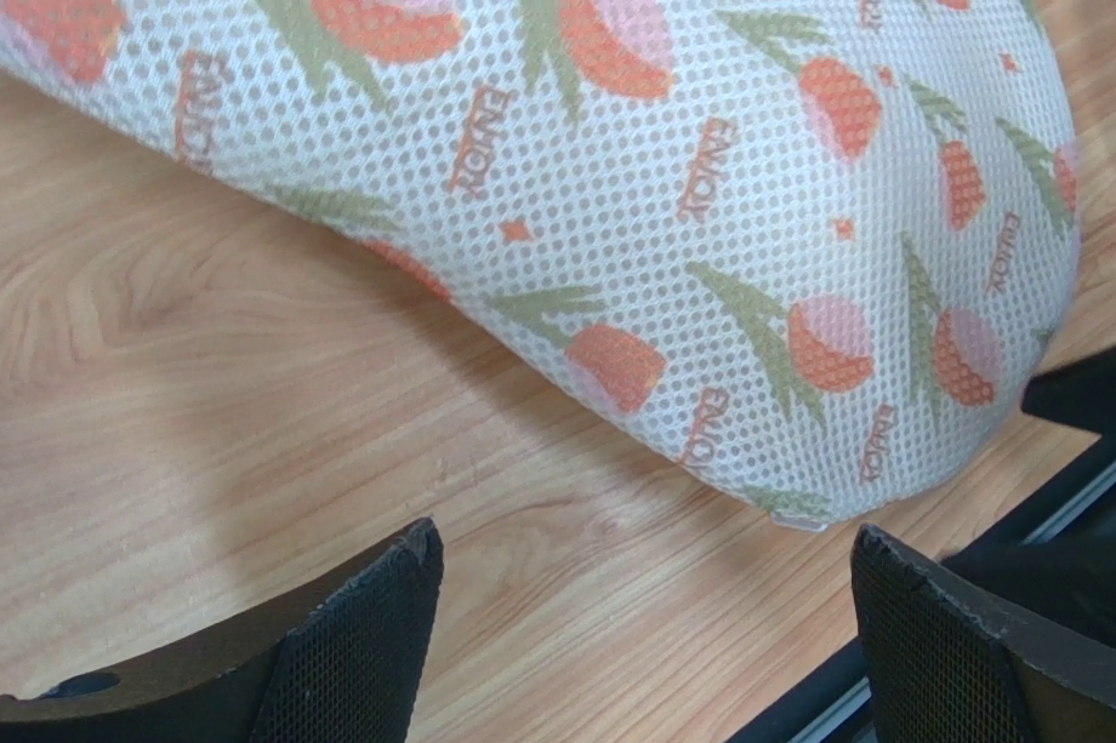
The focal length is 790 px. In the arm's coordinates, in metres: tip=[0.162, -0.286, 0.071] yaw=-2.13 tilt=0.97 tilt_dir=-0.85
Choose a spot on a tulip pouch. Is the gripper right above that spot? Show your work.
Tulip pouch: pixel (730, 195)
Spot straight below the gripper: (549, 524)
Error right in the image ≈ 0.026 m
Error up in the image ≈ 0.075 m
Image right, in the arm's axes = (cos(yaw), sin(yaw)) = (cos(-2.13), sin(-2.13)) = (-0.531, -0.848)
Image up, in the arm's axes = (-sin(yaw), cos(yaw)) = (0.848, -0.531)
Move = error right × image right + error up × image up = 0.026 × (-0.531, -0.848) + 0.075 × (0.848, -0.531) = (0.050, -0.062) m
Goal = tip + move = (0.162, -0.286) + (0.050, -0.062) = (0.212, -0.348) m
Length of the move = √(0.050² + (-0.062)²) = 0.080 m
Lined up (within 0.02 m)? 0.080 ≥ 0.02, so no
